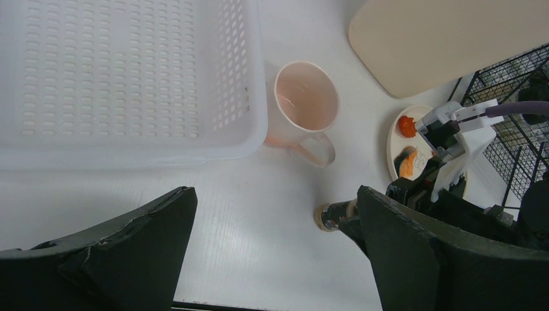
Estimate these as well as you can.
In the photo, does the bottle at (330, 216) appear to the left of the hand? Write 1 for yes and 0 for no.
0

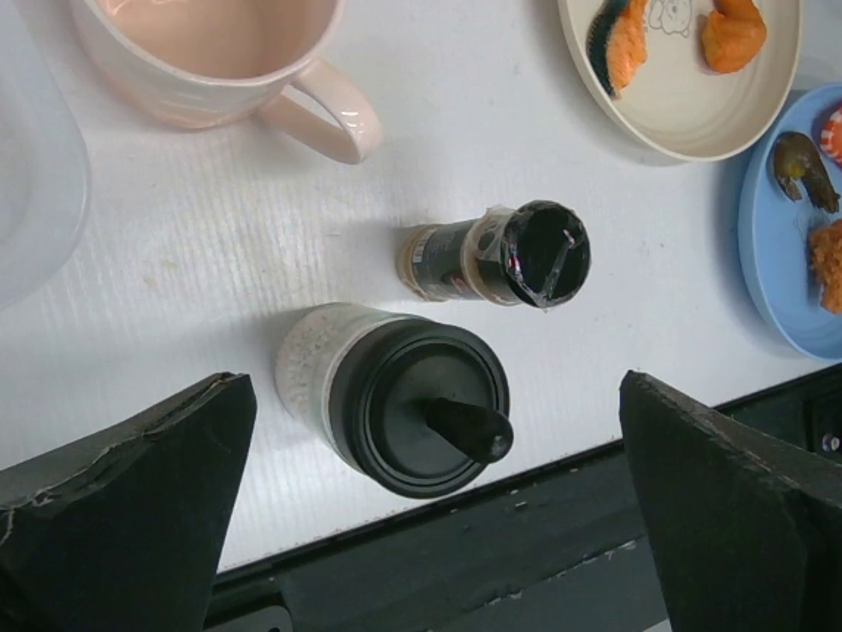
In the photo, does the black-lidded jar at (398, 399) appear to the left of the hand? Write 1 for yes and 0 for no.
1

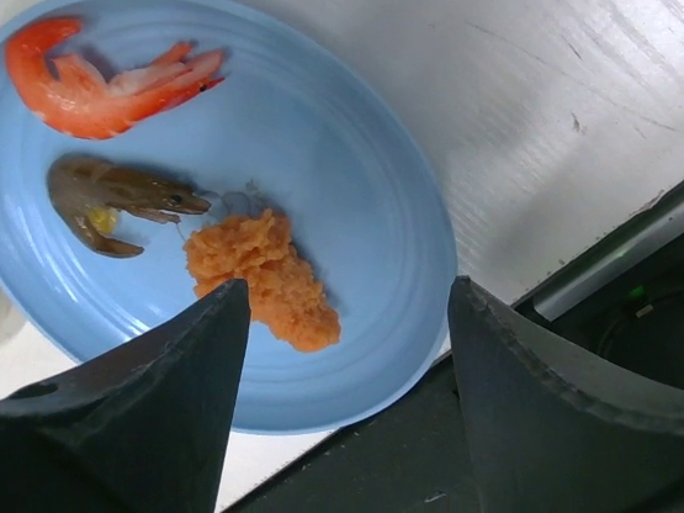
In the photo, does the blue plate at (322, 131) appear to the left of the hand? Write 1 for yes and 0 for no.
1

